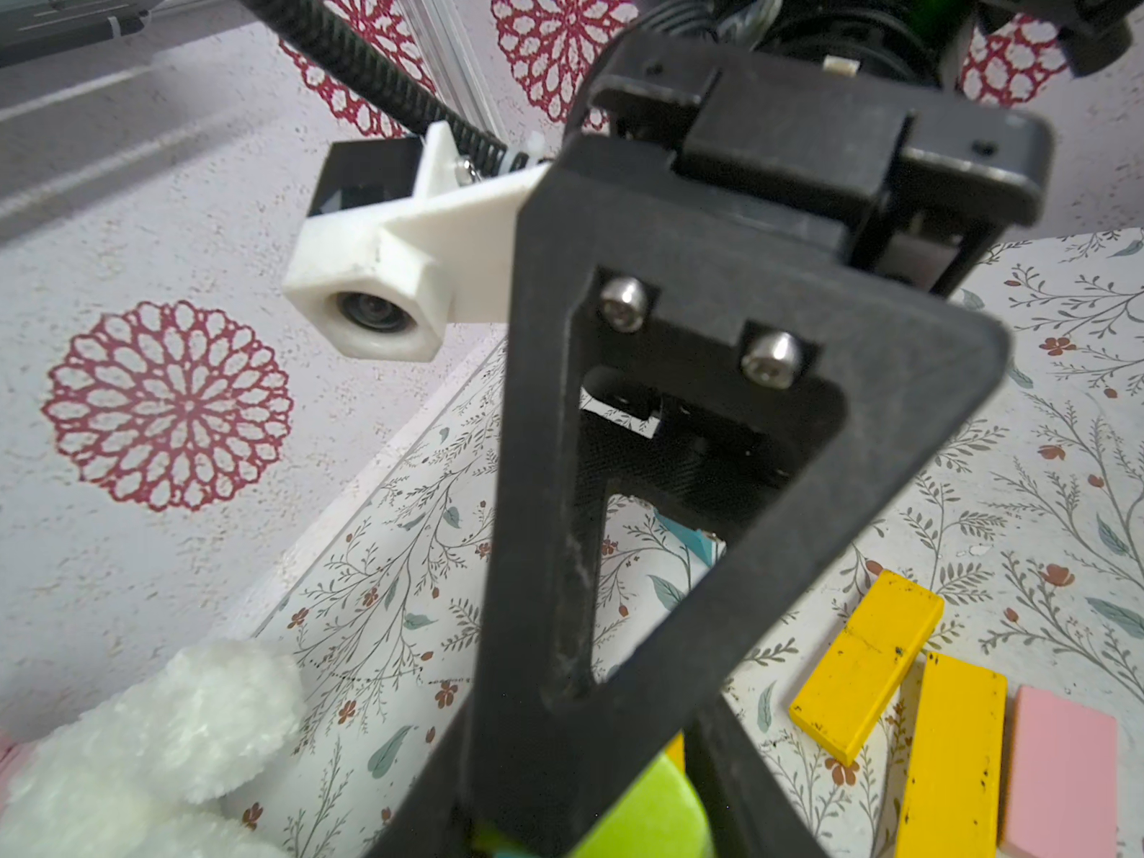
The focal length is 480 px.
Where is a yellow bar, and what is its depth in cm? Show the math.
Location: (849, 689)
Endpoints: (817, 742), (913, 583)
Size in the image = sqrt((913 - 817)^2 + (742 - 583)^2) = 186 px
Actual size ≈ 9.3 cm
Depth = focal length * actual size / size in the image = 480 * 9.3 / 186 = 24.0 cm
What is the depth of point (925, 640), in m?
0.243
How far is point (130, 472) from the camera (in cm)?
38.5
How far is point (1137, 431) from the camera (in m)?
0.283
